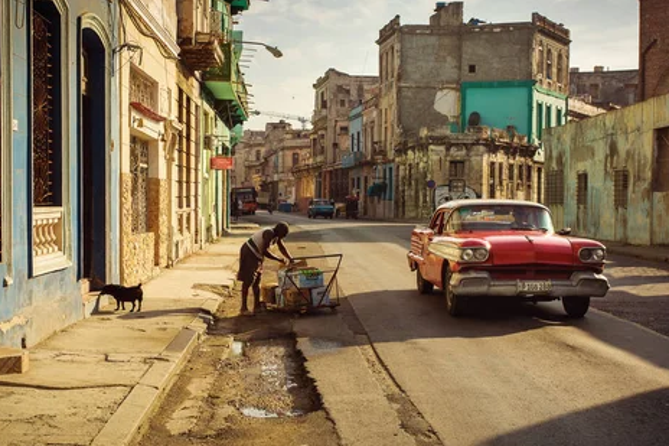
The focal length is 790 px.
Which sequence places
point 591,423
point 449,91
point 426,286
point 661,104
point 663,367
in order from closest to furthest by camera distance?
1. point 591,423
2. point 663,367
3. point 426,286
4. point 661,104
5. point 449,91

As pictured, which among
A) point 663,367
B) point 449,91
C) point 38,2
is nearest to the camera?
point 663,367

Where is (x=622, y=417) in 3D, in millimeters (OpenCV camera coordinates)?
(2021, 1370, 5663)

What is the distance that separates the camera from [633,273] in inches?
665

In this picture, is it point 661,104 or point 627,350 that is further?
point 661,104

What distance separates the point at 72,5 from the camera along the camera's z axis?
935 cm

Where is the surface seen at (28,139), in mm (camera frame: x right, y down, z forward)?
(-3144, -859, 7976)

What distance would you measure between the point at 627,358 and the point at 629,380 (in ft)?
3.14

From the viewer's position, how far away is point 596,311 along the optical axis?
11.1 m

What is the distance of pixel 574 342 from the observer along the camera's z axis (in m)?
8.58

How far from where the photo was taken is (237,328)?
10450 millimetres

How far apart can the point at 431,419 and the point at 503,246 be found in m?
4.65

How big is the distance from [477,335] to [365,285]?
5.66 metres

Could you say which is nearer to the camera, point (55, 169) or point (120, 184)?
point (55, 169)

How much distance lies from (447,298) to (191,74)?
11.7 meters

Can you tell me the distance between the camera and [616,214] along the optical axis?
26634 mm

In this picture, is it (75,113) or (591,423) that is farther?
(75,113)

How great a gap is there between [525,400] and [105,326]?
5306mm

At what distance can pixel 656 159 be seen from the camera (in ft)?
79.9

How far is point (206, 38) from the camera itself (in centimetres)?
1796

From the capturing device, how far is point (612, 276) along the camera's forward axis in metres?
16.2

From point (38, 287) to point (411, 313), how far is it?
500cm

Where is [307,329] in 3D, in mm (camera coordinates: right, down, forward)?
(-337, 1341, 9927)
